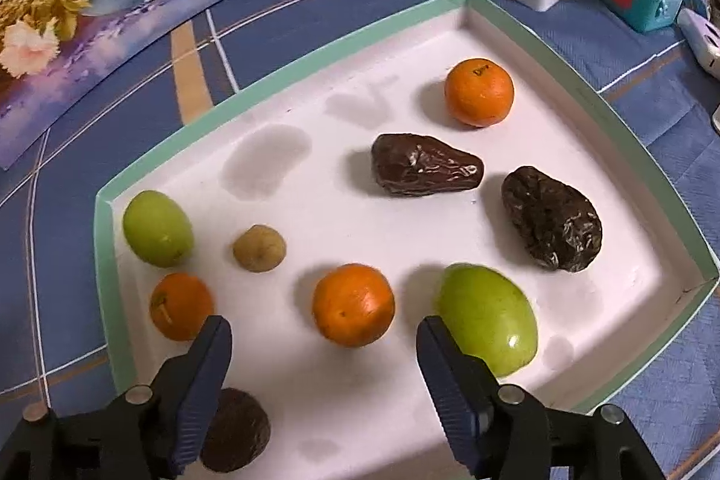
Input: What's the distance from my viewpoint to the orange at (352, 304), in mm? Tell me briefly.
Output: The orange at (352, 304) is at a depth of 146 mm.
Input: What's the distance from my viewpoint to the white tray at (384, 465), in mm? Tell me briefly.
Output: The white tray at (384, 465) is at a depth of 141 mm.
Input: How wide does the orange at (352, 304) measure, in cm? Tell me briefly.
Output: The estimated width of the orange at (352, 304) is 3.5 cm.
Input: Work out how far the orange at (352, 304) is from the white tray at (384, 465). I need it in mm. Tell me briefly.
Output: The distance from the orange at (352, 304) to the white tray at (384, 465) is 78 mm.
